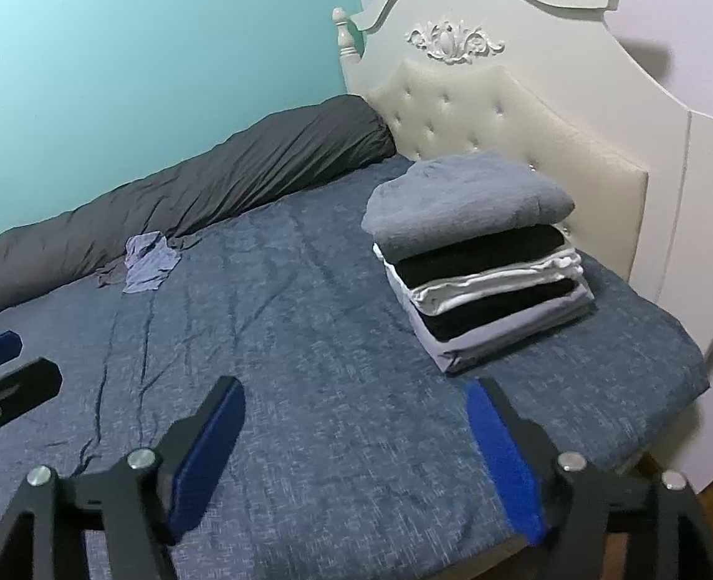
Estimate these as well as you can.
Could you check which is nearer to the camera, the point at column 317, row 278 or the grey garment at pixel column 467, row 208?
grey garment at pixel column 467, row 208
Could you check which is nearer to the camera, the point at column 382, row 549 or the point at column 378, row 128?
point at column 382, row 549
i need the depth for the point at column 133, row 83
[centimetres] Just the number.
106.8
